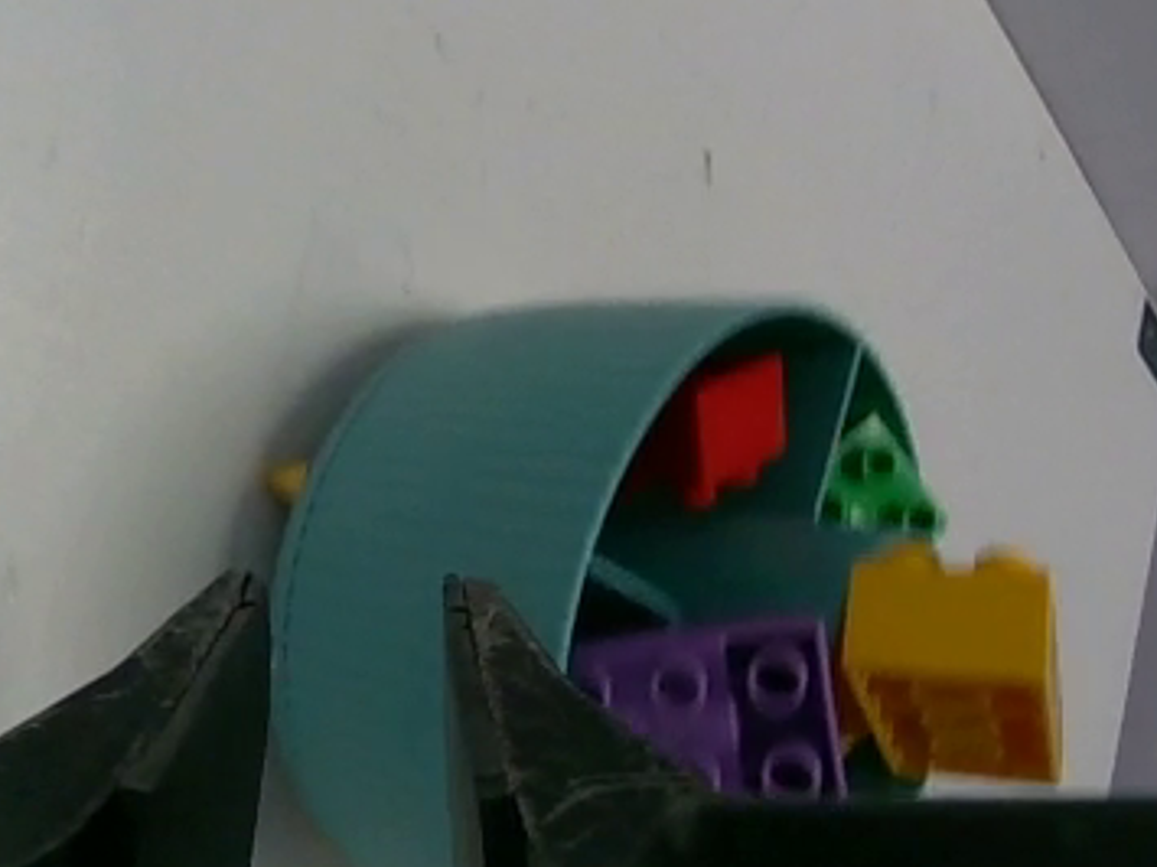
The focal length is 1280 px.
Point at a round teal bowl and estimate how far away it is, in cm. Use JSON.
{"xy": [477, 461], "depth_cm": 23.9}
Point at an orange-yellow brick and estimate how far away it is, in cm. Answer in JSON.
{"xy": [950, 650], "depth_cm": 20.9}
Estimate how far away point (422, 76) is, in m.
0.308
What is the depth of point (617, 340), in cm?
24.3
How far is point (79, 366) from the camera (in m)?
0.249
